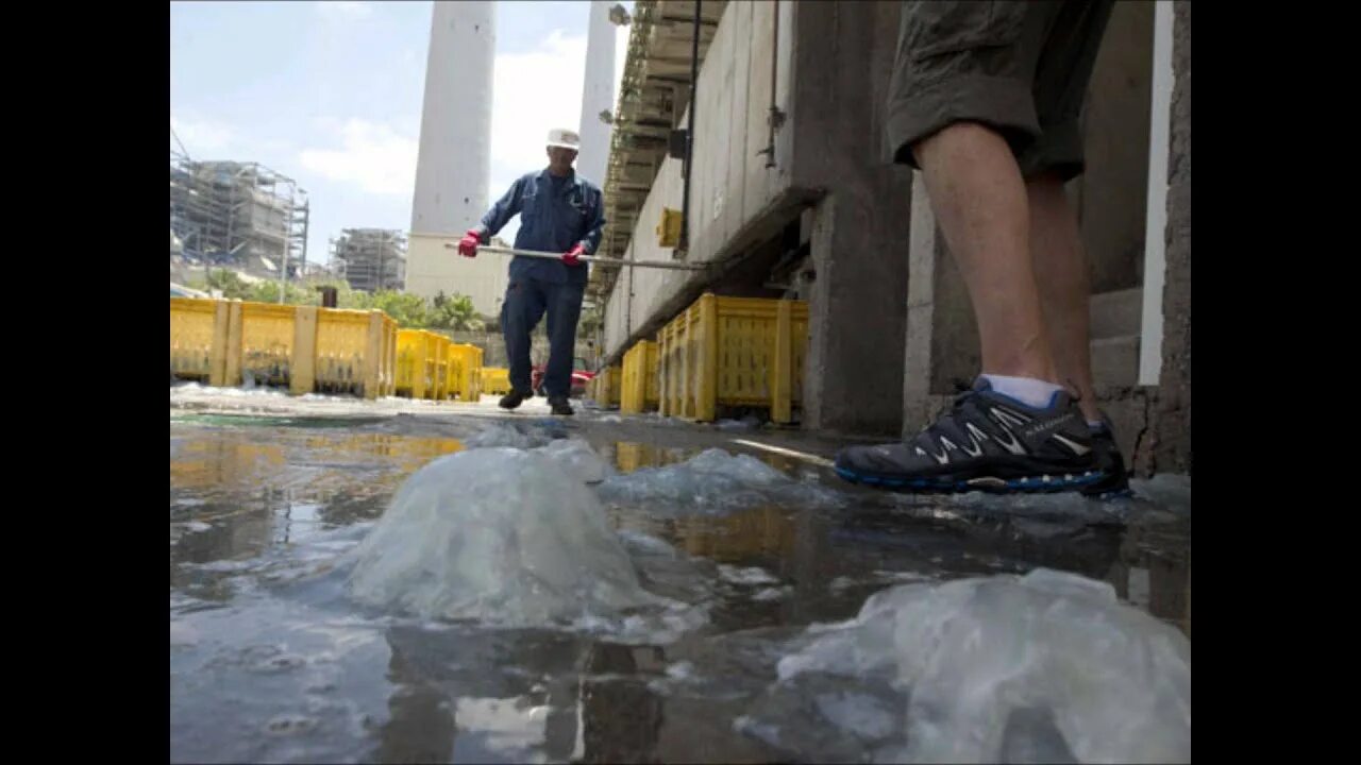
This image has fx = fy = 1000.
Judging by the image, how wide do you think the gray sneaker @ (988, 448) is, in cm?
11.2cm or so.
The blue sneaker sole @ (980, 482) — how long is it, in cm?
Looks like 29.9cm.
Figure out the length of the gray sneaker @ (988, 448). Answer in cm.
About 28.5cm, I think.
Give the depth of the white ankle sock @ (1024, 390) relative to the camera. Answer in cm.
Somewhere near 101.2cm.
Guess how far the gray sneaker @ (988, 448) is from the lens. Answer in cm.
It's roughly 101.4cm from the lens.
